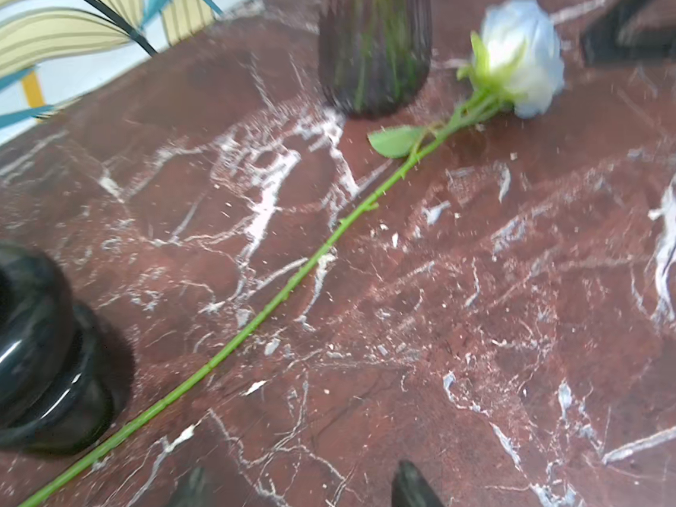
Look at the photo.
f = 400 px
### From the camera's view, to sweep the vase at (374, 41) away from the gripper, do you sweep to the right?
yes

### On which side of the vase, left or right as the camera sees it, should a brace go so it doesn't tip when the gripper pulls it sideways?
left

